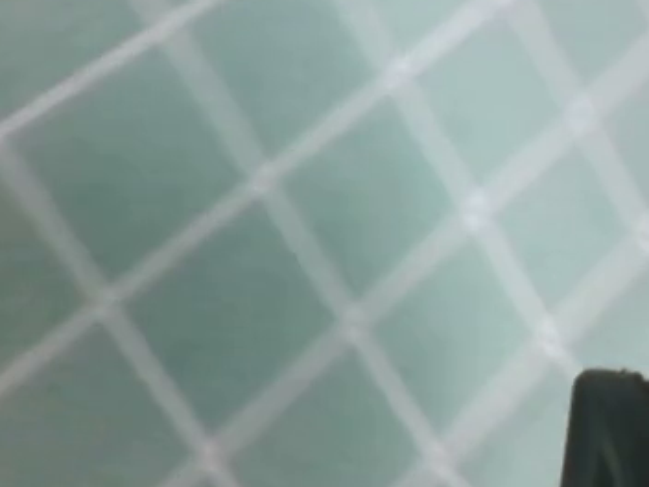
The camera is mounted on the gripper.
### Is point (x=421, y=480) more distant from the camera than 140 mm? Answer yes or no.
yes

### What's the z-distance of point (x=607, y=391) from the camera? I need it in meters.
roughly 0.111 m

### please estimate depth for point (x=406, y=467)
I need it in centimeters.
roughly 21.3 cm

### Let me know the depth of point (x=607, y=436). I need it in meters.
roughly 0.100 m

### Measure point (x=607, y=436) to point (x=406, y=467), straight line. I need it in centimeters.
roughly 11.6 cm

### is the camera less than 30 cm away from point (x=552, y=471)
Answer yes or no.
yes

